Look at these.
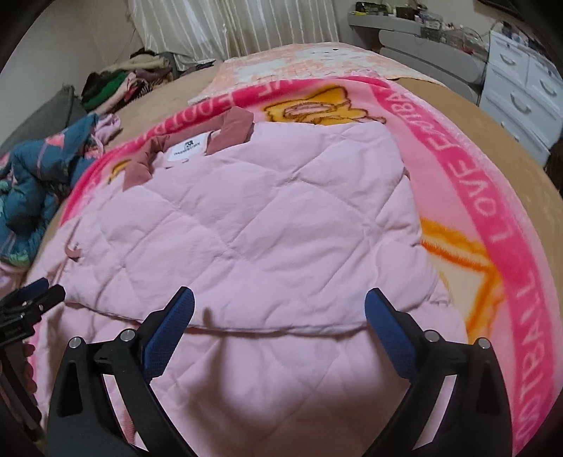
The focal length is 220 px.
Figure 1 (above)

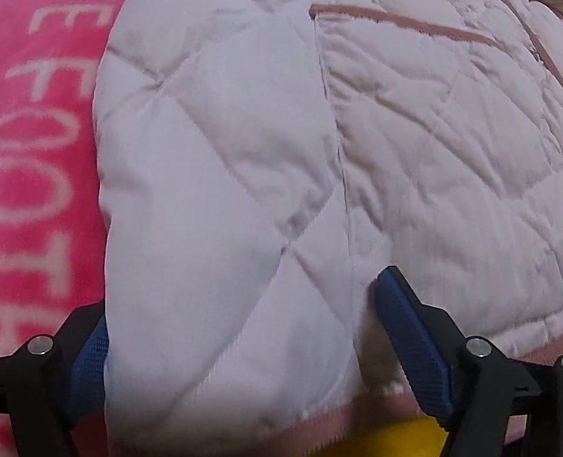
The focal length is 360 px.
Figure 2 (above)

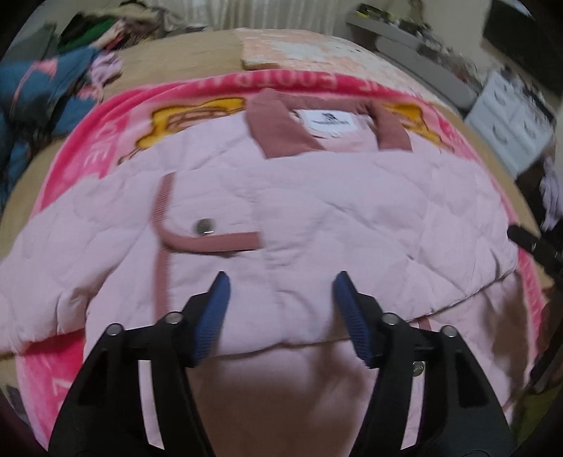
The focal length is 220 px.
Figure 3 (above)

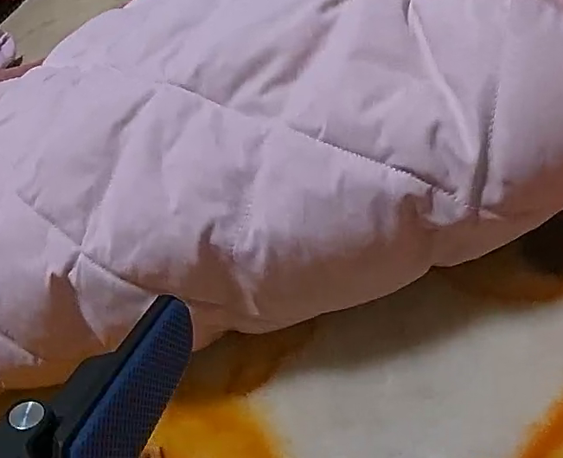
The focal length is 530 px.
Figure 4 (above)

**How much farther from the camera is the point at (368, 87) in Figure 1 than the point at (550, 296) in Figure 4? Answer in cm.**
15.3 cm

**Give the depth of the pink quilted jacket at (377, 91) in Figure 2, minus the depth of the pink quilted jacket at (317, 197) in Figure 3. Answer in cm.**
-3.0 cm

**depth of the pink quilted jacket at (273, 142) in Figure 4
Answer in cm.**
17.9 cm

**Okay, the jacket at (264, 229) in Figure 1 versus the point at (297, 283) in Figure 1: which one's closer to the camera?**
the point at (297, 283) in Figure 1

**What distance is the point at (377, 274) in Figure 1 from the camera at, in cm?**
12.0 cm

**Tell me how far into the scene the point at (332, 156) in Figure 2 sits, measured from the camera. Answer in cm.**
12.3 cm

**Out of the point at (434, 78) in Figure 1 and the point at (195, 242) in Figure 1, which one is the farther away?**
the point at (434, 78) in Figure 1

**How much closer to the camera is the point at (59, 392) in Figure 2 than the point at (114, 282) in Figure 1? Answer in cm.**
9.2 cm

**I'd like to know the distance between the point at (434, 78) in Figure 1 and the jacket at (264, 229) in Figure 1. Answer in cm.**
166.5 cm

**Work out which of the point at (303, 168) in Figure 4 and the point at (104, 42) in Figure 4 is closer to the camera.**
the point at (303, 168) in Figure 4

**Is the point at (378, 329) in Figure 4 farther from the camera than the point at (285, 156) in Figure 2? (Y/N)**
Y

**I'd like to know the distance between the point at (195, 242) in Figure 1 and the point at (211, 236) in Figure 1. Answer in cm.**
1.4 cm

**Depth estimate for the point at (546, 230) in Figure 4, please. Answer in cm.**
18.9 cm

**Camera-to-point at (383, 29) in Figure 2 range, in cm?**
15.4 cm

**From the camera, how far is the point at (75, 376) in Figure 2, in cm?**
6.9 cm

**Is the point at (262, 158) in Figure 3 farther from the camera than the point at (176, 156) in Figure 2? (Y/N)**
Y

